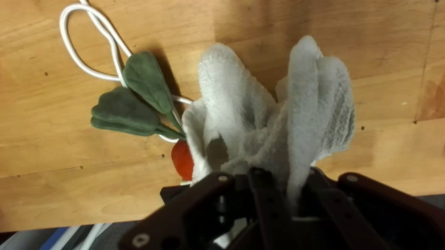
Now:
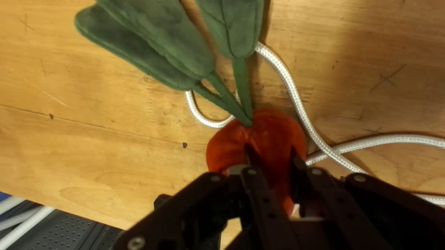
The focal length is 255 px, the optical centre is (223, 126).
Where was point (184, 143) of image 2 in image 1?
[162, 155]
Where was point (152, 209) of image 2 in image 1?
[160, 199]
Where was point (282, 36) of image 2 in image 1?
[186, 88]
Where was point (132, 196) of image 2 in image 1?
[146, 195]
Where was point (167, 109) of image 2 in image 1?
[145, 140]
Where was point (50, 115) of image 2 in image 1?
[80, 166]
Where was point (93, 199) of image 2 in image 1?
[123, 207]
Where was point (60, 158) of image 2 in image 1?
[94, 189]
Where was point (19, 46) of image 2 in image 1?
[50, 135]
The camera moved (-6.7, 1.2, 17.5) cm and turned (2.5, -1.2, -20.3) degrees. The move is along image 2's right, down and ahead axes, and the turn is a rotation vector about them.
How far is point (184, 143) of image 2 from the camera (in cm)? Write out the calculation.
Same point in image 1: (162, 155)
Lens distortion: small
Without the rotation = (162, 155) rotated by (-2.5, 1.2, 20.3) degrees = (159, 144)
Parallax in x = 159 - 184 = -25 px
Pixels from centre = 159 - 223 = -64 px
Depth = (focal length * move right - pixels from centre * move ahead) / parallax = (255 * (-6.7) - (-64) * 17.5) / (-25) = (-1708.5 - (-1120)) / (-25) = -588.5 / (-25) = 23.5 cm
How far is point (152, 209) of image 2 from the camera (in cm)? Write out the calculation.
Same point in image 1: (160, 199)
Lens distortion: small
Without the rotation = (160, 199) rotated by (-2.5, 1.2, 20.3) degrees = (141, 185)
Parallax in y = 185 - 209 = -24 px
Pixels from centre = 185 - 126 = 59 px
Depth = (focal length * move down - pixels from centre * move ahead) / parallax = (255 * 1.2 - 59 * 17.5) / (-24) = (306 - 1032.5) / (-24) = -726.5 / (-24) = 30.3 cm
